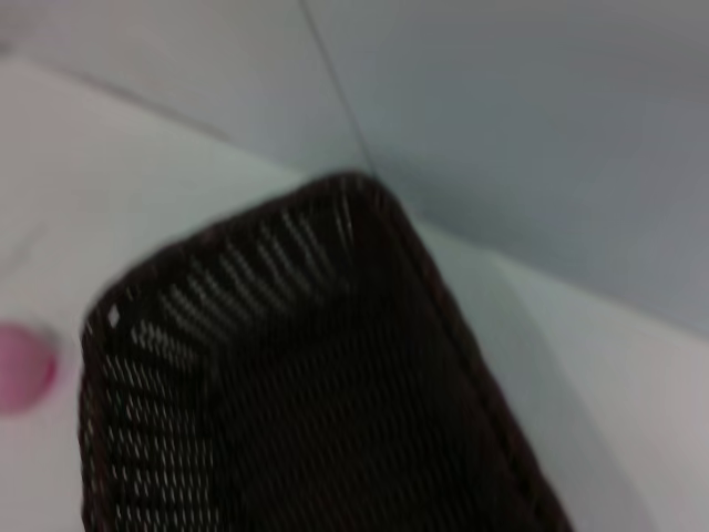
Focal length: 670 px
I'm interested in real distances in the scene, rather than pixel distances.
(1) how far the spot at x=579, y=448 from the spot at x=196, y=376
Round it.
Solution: 31cm
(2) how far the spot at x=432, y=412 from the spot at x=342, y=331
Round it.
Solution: 11cm
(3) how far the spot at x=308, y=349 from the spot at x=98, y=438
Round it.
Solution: 18cm
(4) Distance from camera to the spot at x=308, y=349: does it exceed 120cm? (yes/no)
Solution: no
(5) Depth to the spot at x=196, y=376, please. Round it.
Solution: 57cm
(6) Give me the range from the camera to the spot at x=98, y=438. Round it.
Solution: 45cm
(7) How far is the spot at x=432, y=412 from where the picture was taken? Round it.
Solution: 51cm
